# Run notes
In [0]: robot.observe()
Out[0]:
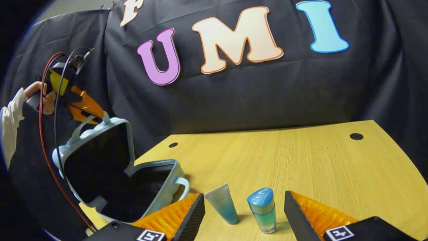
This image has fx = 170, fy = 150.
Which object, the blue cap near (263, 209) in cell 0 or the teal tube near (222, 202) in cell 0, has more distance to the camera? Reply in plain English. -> As for the blue cap near (263, 209) in cell 0 and the teal tube near (222, 202) in cell 0, the farther away is the teal tube.
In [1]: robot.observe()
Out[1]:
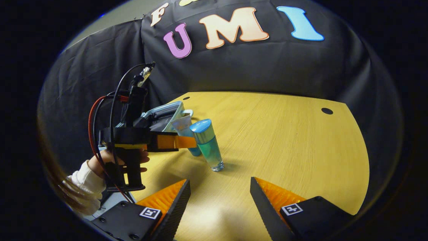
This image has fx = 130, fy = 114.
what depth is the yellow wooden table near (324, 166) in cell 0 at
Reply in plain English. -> The distance between the camera and the yellow wooden table near (324, 166) in cell 0 comes out to 38.8 centimetres.
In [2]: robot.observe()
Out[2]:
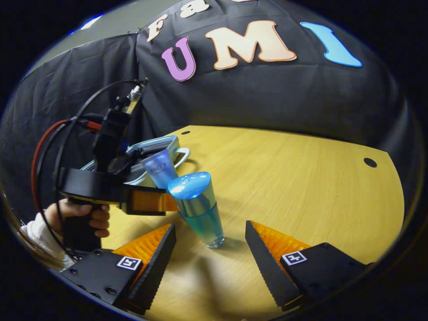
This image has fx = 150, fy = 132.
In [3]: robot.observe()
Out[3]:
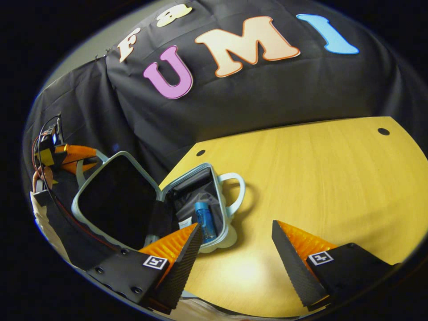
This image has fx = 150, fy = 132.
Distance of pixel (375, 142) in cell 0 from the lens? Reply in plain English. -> The range from the camera to pixel (375, 142) in cell 0 is 36.2 centimetres.
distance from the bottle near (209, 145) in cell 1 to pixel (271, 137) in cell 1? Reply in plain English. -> The real-world distance between the bottle near (209, 145) in cell 1 and pixel (271, 137) in cell 1 is approximately 20.9 centimetres.
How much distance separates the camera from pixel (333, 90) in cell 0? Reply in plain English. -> From where the picture was taken, pixel (333, 90) in cell 0 is about 53.5 centimetres away.
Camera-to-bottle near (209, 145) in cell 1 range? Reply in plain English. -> The bottle near (209, 145) in cell 1 appears at a camera distance of 25.4 centimetres.
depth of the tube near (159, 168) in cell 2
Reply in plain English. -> The distance from the camera to the tube near (159, 168) in cell 2 is 20.4 centimetres.
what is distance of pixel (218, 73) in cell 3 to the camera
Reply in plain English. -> The distance between the camera and pixel (218, 73) in cell 3 comes out to 51.8 centimetres.
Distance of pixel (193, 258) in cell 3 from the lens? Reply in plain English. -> The distance between the lens and pixel (193, 258) in cell 3 is 9.9 centimetres.
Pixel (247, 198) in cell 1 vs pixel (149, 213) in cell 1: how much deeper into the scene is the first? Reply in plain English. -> Taking pixel (149, 213) in cell 1 as the reference, pixel (247, 198) in cell 1 is farther away by 14.8 centimetres.
